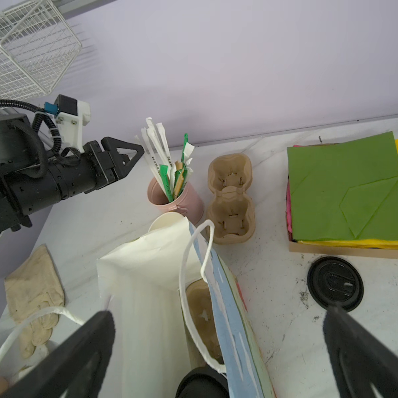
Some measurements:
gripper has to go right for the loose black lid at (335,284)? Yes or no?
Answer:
yes
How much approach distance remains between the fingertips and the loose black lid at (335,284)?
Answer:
It's 216 millimeters.
